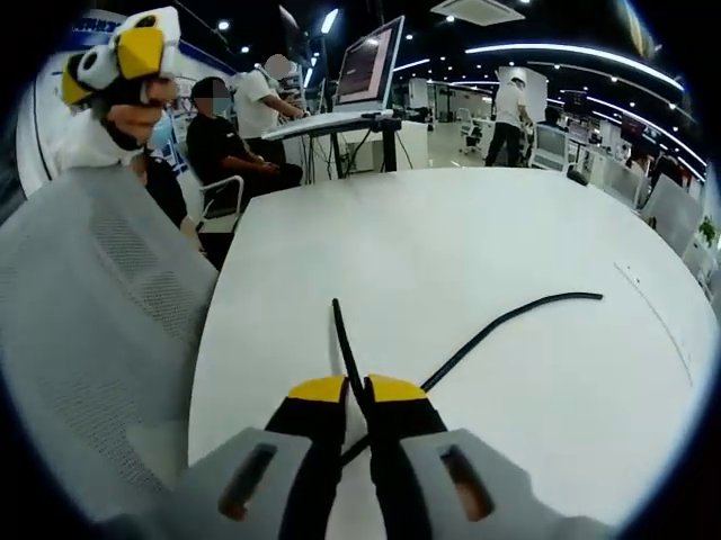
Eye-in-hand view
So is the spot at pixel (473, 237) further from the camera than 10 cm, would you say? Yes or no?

Yes.

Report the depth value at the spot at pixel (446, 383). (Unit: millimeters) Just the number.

149

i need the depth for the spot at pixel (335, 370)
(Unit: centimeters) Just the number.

16.6

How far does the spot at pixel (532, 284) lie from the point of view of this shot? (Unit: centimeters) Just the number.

21.2

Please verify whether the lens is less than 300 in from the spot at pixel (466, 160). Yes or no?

Yes.

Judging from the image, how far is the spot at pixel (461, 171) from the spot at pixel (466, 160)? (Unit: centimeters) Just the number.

333.5

